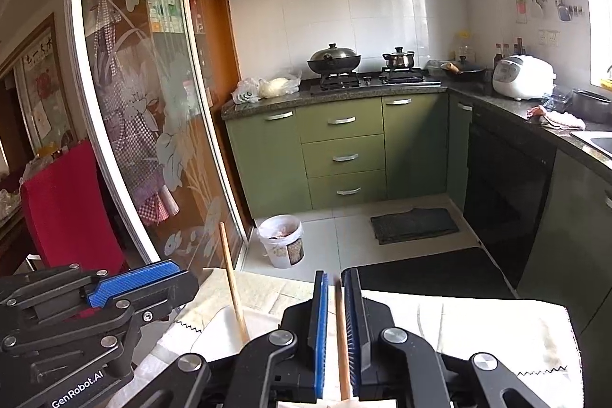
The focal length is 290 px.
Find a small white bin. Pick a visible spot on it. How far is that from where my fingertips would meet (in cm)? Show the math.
Where the fingertips would meet: pixel (334, 291), depth ≈ 12.9 cm
Small white bin: pixel (285, 254), depth ≈ 150.7 cm
Forward = object depth - fingertip depth = 150.7 - 12.9 = 137.8 cm
Right of the fingertips ≈ -24.3 cm
Down from the fingertips ≈ 18.9 cm
Distance = √(forward² + right² + down²) = √(137.8² + (-24.3)² + 18.9²) = 141.2 cm
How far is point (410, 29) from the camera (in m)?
1.738
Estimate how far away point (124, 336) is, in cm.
9.3
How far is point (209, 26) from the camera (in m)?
1.367
